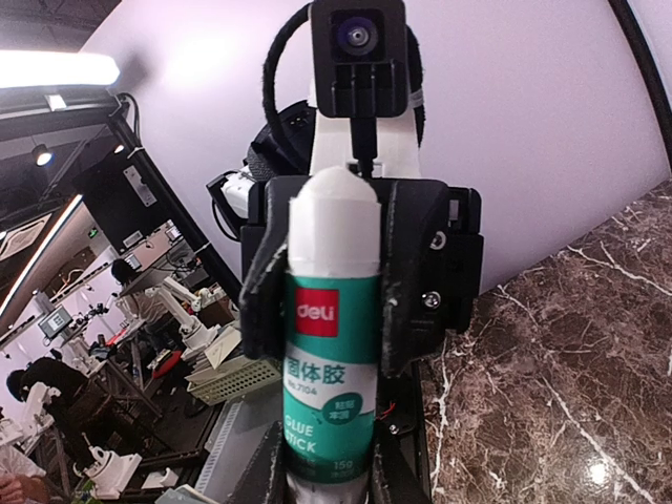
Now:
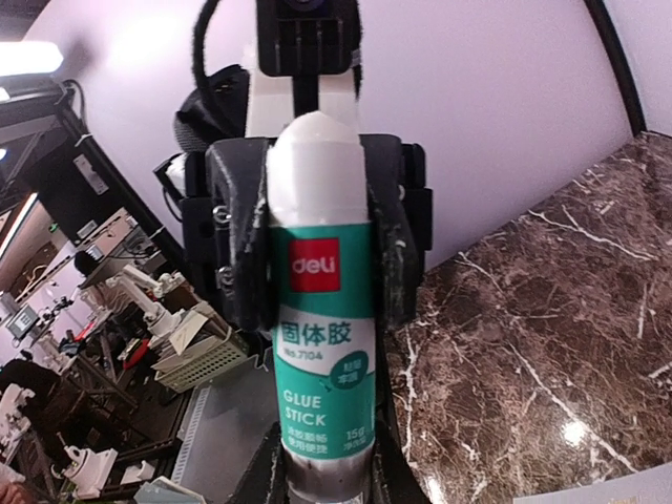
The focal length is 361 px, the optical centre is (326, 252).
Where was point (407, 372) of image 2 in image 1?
[441, 400]
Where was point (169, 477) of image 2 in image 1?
[193, 486]
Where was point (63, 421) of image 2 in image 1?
[86, 422]
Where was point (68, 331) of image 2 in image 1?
[100, 335]
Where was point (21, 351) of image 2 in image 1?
[51, 350]
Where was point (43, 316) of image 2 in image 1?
[76, 320]
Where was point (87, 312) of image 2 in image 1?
[120, 319]
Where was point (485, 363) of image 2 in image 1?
[518, 395]
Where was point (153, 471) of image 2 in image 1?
[177, 479]
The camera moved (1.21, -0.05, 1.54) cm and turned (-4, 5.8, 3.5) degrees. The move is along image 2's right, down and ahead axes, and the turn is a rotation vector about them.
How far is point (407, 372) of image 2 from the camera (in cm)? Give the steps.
In image 1: (441, 400)
Lens distortion: too large to triangulate
Depth ≈ 50.2 cm
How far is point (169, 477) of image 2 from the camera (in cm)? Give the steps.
In image 1: (193, 486)
Lens distortion: too large to triangulate
Depth ≈ 59.7 cm
